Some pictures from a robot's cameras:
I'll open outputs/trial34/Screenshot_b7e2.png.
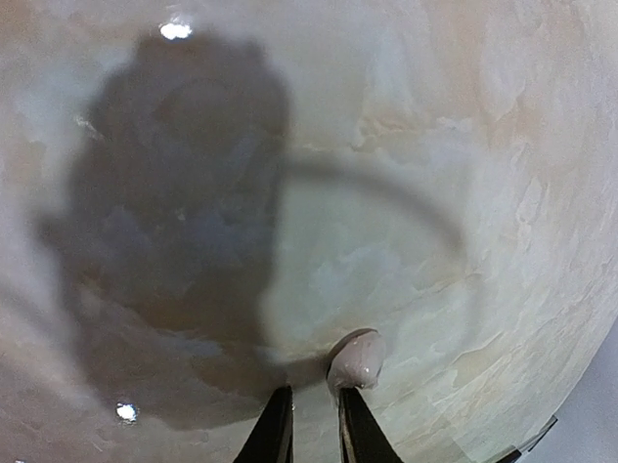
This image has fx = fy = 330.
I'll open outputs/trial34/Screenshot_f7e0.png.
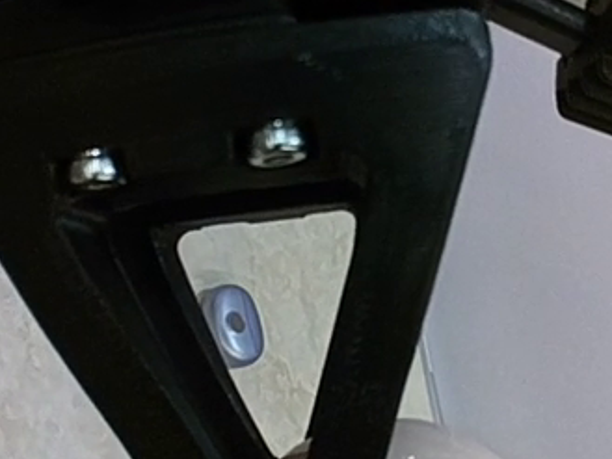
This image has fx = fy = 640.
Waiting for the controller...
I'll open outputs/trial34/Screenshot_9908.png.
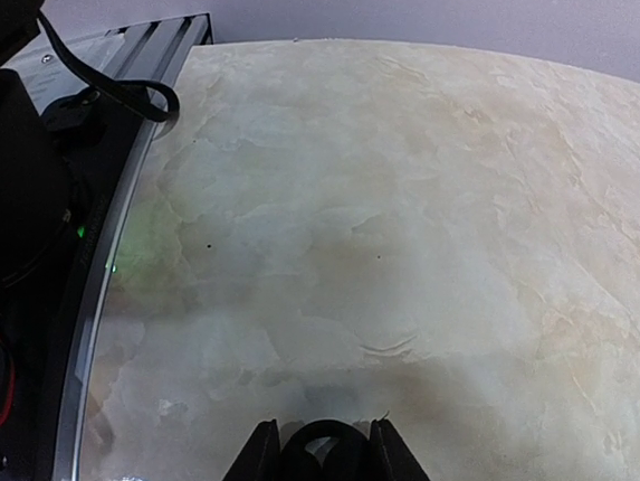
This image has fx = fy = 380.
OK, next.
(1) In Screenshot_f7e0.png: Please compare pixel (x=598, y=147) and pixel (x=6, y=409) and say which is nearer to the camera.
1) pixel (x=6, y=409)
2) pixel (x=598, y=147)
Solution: 1
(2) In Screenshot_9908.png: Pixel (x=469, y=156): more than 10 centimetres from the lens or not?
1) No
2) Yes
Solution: 2
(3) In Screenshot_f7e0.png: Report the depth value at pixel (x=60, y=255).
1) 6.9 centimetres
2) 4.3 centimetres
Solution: 1
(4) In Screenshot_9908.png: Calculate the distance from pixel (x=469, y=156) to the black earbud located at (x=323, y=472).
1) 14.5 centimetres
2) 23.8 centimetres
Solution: 1
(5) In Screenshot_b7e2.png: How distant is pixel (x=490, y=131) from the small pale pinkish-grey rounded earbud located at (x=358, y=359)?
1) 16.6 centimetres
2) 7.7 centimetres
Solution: 2
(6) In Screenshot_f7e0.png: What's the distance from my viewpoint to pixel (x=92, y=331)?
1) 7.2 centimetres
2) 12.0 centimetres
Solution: 1
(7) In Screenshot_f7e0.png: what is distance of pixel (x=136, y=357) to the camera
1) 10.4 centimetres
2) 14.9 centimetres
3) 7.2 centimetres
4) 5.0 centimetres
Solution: 3
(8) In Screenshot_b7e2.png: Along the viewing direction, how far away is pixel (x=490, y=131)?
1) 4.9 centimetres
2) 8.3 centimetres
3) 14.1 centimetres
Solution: 2
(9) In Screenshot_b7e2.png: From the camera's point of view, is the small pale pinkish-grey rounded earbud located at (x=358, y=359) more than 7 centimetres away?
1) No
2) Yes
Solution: 2
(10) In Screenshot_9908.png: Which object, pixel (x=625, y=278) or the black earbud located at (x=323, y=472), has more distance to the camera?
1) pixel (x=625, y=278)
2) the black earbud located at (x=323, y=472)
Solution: 1
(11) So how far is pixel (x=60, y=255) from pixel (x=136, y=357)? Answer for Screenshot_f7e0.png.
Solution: 1.5 centimetres
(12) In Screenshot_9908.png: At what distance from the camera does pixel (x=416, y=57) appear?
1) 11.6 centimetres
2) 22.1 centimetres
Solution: 2
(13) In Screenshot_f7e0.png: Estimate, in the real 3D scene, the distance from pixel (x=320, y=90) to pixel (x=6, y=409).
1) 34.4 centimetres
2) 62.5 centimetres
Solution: 1
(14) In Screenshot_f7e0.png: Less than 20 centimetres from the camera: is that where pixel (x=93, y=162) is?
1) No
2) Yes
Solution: 2
